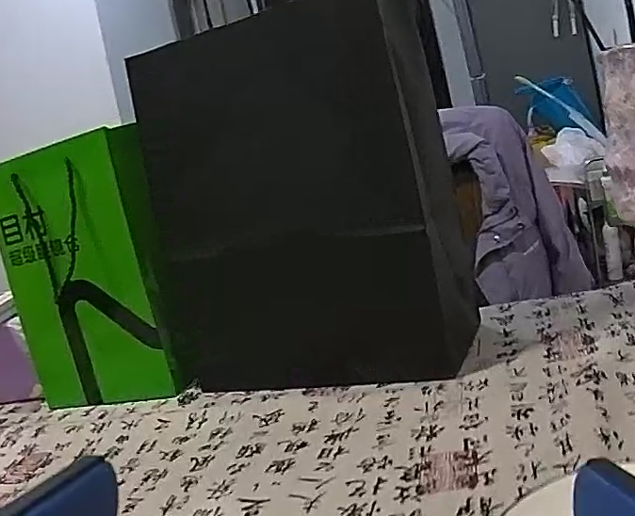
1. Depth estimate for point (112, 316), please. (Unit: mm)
I'd say 697 mm.
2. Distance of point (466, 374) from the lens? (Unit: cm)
Approximately 58.8 cm.
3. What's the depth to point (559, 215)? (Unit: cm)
I'd say 129.0 cm.
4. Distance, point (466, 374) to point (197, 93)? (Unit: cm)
Roughly 34.3 cm.
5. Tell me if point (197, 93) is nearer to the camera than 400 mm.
no
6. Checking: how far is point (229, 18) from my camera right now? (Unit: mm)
Estimated at 4623 mm.
